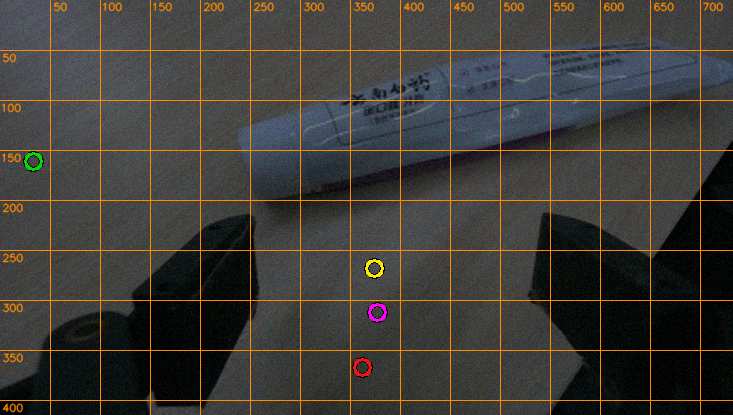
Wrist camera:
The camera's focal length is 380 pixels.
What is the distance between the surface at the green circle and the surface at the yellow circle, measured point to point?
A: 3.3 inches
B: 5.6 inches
B
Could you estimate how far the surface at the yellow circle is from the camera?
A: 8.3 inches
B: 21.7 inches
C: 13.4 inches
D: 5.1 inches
D
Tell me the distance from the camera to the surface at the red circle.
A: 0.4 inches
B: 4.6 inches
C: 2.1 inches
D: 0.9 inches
B
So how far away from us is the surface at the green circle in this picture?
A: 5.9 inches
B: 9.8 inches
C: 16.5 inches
A
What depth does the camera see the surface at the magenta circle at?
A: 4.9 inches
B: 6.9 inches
A
